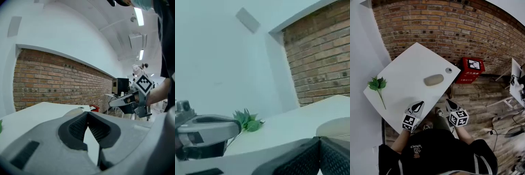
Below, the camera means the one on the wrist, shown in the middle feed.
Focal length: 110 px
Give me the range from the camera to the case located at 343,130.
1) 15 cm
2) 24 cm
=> 2
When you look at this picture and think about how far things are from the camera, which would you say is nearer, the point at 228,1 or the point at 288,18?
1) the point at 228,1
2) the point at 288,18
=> 2
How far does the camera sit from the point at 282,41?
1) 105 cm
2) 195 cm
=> 1
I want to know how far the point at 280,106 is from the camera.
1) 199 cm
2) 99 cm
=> 2
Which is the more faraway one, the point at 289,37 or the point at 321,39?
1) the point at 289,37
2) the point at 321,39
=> 1
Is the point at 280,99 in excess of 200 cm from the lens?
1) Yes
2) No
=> 2
